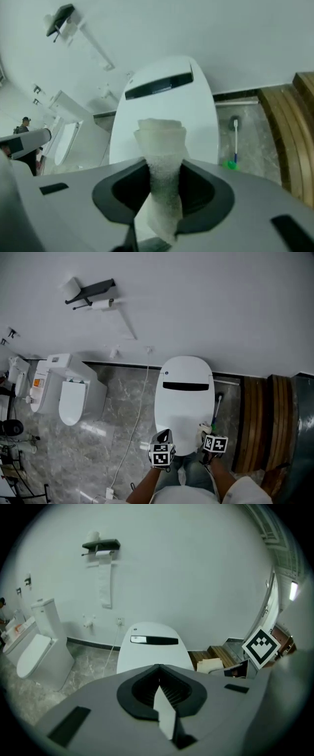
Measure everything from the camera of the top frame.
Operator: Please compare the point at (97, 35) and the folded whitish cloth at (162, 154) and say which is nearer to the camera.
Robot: the folded whitish cloth at (162, 154)
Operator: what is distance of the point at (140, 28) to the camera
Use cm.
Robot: approximately 38.0 cm
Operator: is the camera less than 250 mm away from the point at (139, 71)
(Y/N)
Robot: N
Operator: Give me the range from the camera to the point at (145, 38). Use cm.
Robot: approximately 42.8 cm
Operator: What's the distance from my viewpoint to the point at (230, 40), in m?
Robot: approximately 0.327 m
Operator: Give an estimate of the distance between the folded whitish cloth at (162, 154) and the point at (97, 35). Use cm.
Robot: approximately 75.7 cm
